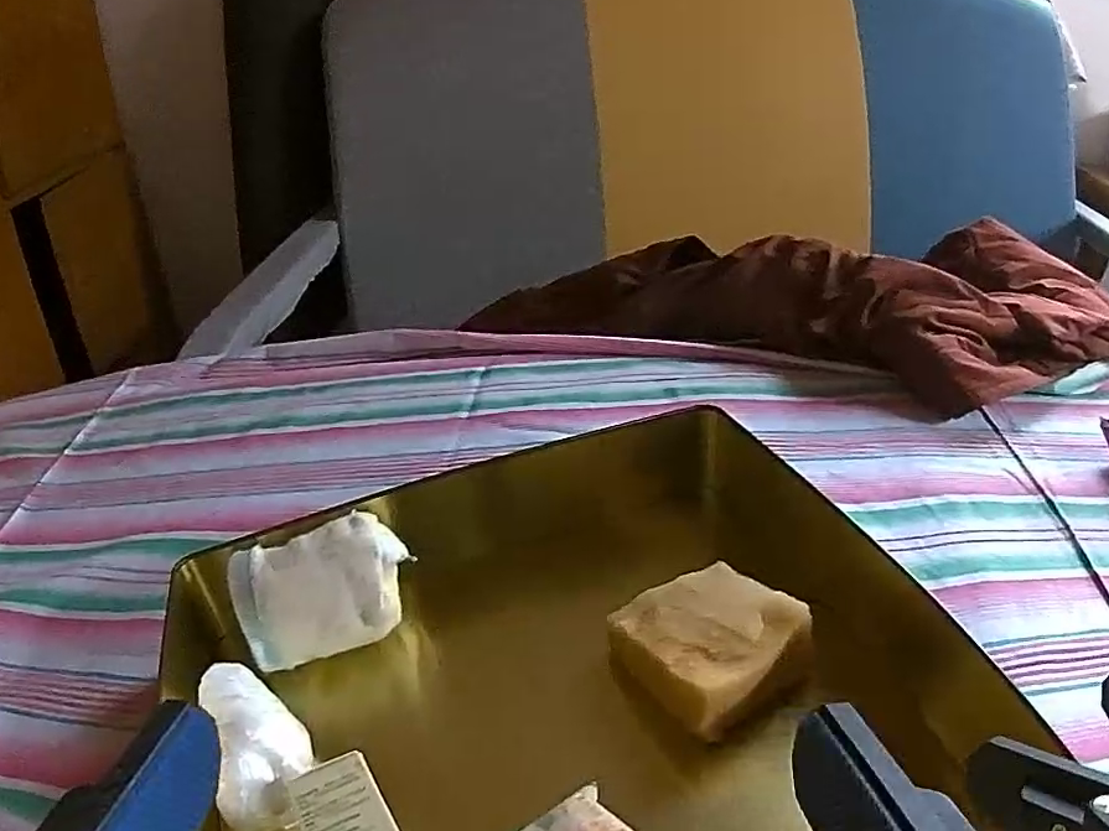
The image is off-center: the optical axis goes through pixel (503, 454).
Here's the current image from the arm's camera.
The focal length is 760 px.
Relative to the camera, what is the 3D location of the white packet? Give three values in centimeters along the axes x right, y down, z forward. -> [-7.6, 4.4, 31.8]
